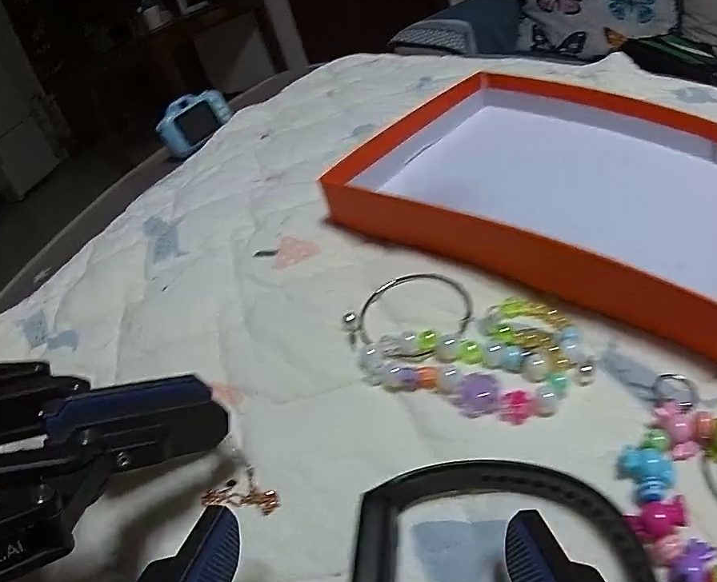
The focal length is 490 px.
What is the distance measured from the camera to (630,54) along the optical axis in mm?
1229

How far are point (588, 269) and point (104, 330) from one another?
0.866 ft

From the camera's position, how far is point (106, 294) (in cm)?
30.4

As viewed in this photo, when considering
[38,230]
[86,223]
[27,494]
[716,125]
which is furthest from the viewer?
[38,230]

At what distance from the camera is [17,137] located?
3371 millimetres

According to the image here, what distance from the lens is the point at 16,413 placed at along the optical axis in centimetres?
13.7

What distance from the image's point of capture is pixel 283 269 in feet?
0.858

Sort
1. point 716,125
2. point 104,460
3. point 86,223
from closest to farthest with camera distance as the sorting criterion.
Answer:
point 104,460
point 716,125
point 86,223

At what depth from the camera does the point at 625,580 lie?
0.354 feet

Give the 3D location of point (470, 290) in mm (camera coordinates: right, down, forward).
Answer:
(49, -1, 215)

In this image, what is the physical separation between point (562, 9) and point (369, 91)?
144.0 cm

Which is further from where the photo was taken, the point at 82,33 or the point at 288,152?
the point at 82,33

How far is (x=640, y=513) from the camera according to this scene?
0.391 ft

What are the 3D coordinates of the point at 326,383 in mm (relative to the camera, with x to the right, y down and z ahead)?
(-13, 37, 196)

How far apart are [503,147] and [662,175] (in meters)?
0.105

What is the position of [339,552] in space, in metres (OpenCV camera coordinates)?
(-0.006, 0.082, 0.140)

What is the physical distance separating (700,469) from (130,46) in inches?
102.24

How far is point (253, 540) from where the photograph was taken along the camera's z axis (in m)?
0.149

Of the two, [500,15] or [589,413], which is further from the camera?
[500,15]

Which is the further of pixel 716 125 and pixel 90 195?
pixel 90 195

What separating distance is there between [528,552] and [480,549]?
42 mm

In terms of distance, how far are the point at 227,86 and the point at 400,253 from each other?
122.26 inches

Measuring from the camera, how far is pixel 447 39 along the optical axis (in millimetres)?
1283
